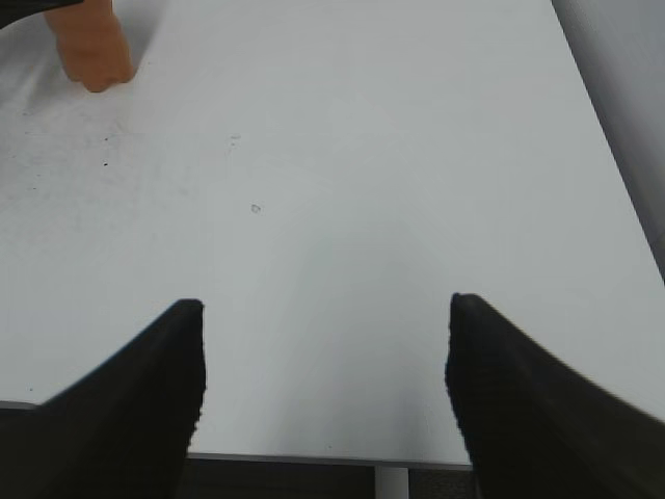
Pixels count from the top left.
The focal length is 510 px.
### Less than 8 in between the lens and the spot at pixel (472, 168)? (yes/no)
No

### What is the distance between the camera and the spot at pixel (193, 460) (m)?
~0.318 m

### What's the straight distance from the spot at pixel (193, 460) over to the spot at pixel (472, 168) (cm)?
~32.1 cm

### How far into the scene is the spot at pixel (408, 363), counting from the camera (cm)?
~35.0 cm

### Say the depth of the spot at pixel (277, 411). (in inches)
~12.8 in

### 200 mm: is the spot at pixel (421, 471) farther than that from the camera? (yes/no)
Yes

